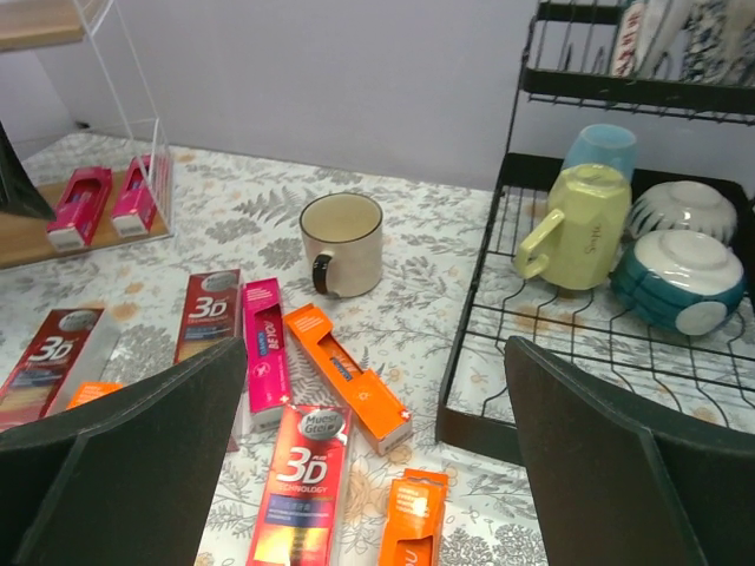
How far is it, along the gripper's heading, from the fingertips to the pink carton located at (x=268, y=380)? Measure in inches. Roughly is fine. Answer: 5 in
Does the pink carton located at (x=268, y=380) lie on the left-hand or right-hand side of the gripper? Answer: Left
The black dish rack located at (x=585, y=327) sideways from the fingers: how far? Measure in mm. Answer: 213 mm to the right
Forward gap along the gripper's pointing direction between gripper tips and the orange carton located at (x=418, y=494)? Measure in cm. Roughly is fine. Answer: 2 cm
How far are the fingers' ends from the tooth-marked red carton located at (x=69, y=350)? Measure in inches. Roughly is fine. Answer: 16 in
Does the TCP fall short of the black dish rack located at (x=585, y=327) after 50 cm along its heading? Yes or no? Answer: No
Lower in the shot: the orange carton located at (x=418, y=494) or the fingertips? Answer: The orange carton located at (x=418, y=494)
